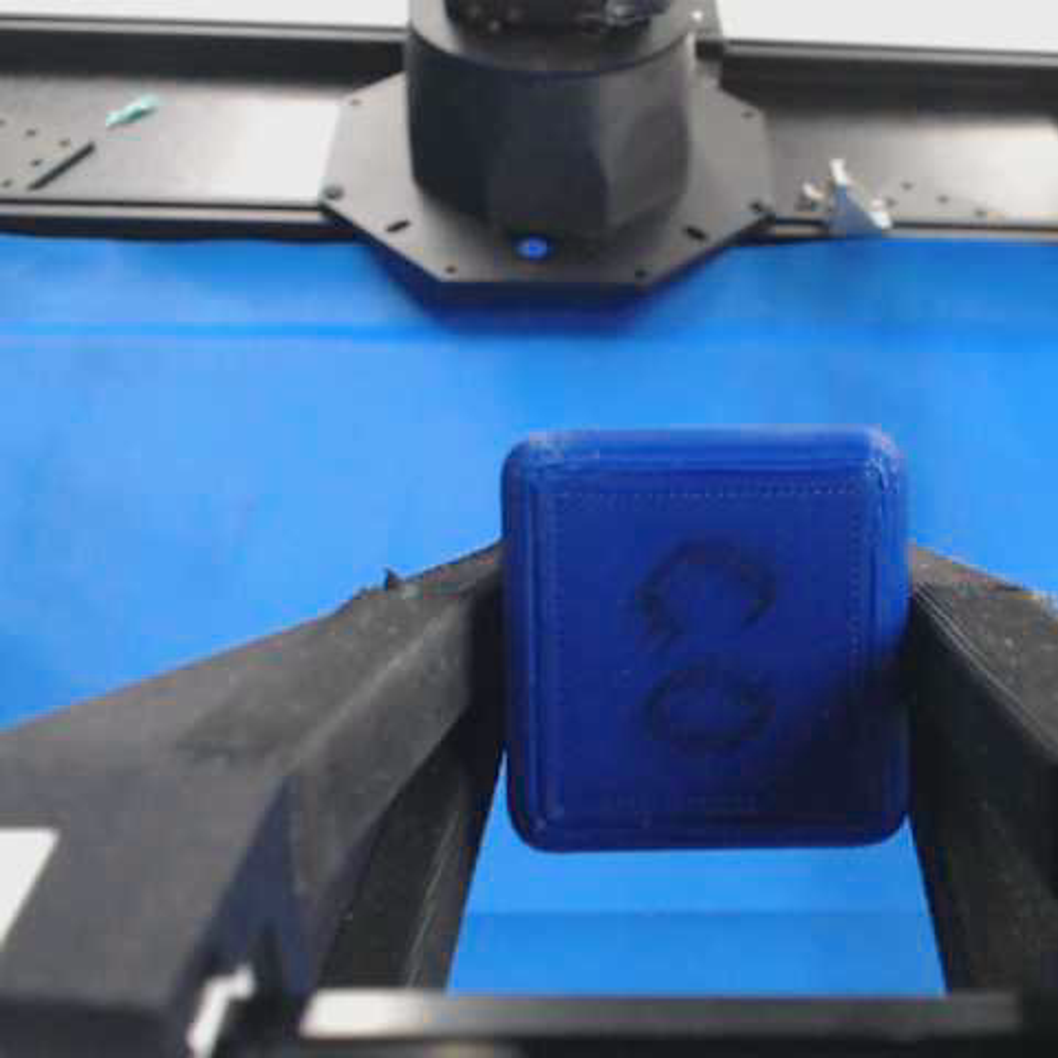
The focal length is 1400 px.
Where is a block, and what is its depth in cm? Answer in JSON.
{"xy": [706, 635], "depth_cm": 13.5}
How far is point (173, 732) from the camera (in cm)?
9.8
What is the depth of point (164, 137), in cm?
67.4
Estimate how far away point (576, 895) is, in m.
0.411
